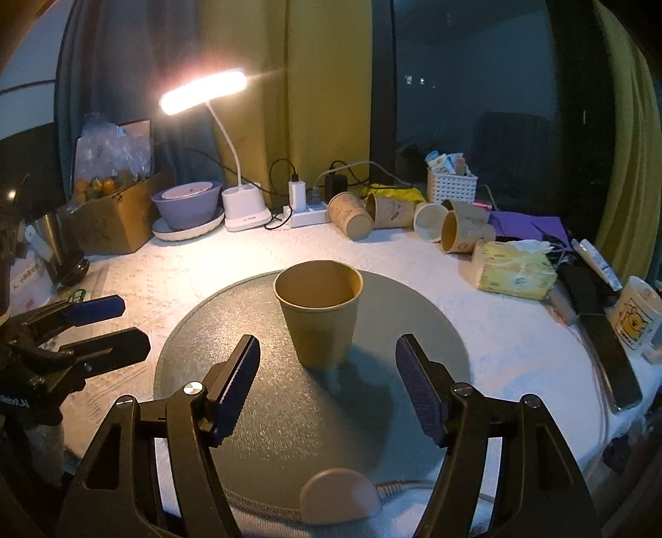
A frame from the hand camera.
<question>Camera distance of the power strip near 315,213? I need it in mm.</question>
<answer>~508 mm</answer>
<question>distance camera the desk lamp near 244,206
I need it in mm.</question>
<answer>~522 mm</answer>
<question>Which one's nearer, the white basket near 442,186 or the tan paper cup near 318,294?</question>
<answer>The tan paper cup</answer>
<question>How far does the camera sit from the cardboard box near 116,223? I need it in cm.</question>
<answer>~36.7 cm</answer>
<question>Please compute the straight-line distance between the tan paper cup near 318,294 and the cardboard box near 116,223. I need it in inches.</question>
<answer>~17.6 in</answer>
